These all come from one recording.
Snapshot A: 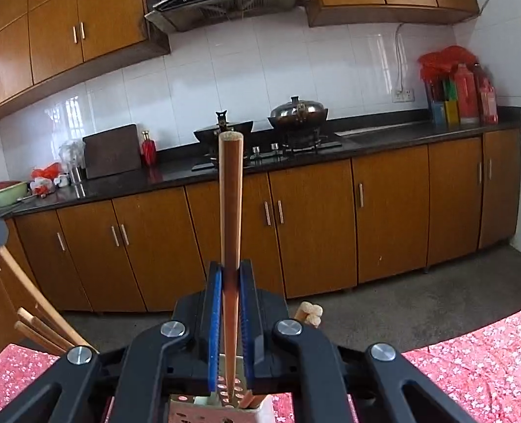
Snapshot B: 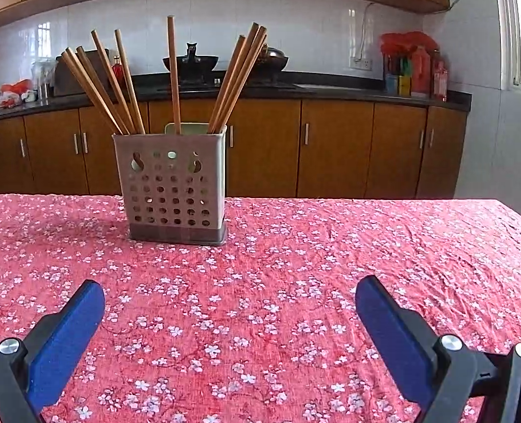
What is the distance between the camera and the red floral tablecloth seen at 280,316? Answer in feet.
Approx. 0.9 ft.
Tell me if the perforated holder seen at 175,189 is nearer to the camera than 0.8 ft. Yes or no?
No.
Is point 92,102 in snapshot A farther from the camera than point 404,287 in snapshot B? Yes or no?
Yes.
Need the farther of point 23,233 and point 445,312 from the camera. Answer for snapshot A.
Point 23,233.
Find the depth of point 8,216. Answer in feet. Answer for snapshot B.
Approx. 1.3 ft.
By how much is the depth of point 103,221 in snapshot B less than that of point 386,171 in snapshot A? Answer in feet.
2.9 ft.
